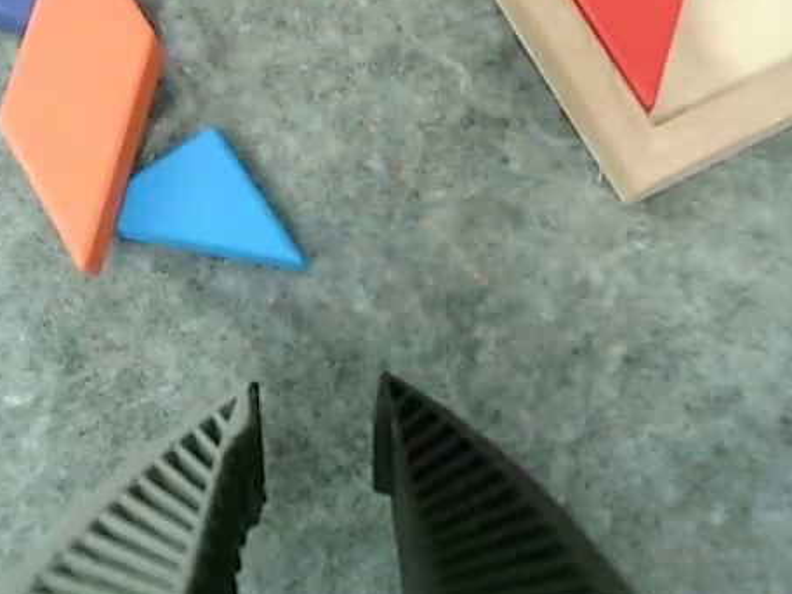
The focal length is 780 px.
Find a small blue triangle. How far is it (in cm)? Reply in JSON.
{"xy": [197, 202], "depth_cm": 15.0}
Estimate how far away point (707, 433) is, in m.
0.14
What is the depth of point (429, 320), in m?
0.15
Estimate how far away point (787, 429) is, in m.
0.14
